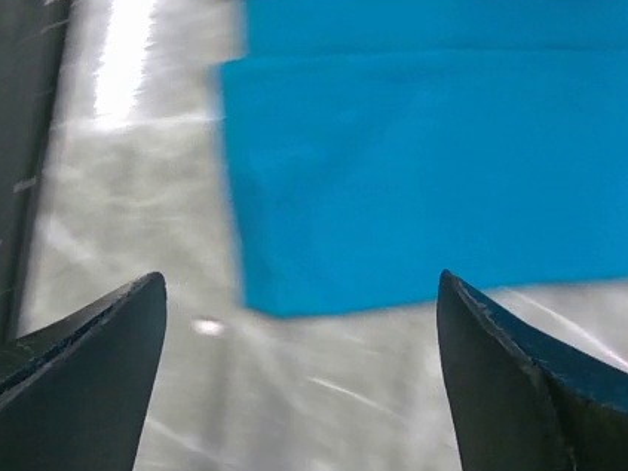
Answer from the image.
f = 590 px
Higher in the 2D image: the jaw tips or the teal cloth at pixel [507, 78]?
the teal cloth at pixel [507, 78]
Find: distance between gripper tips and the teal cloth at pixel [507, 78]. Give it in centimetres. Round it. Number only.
17
